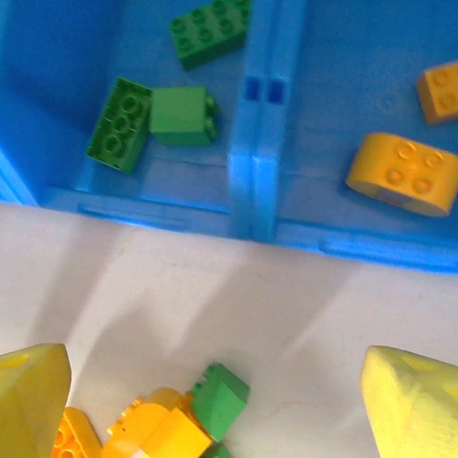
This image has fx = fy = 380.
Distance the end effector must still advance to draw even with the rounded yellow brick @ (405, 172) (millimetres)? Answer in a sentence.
Counting only the direction the gripper points, the rounded yellow brick @ (405, 172) is ahead of the jaw tips by 143 millimetres.
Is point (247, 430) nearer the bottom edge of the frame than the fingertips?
Yes.
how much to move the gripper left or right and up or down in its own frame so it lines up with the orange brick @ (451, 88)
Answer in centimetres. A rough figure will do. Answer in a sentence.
Aligning the claw with the orange brick @ (451, 88) in the tool frame takes 15 centimetres right and 5 centimetres up.
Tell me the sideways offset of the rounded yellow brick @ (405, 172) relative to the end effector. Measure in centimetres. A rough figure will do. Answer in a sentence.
The lateral shift required before the jaws line up with the rounded yellow brick @ (405, 172) is 11 centimetres right.
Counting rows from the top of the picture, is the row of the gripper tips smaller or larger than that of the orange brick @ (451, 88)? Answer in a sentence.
The row number is larger for the gripper tips.
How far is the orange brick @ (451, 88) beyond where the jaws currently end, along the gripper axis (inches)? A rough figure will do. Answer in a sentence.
In the gripper's forward direction, the gap from the tips to the orange brick @ (451, 88) measures 7 inches.
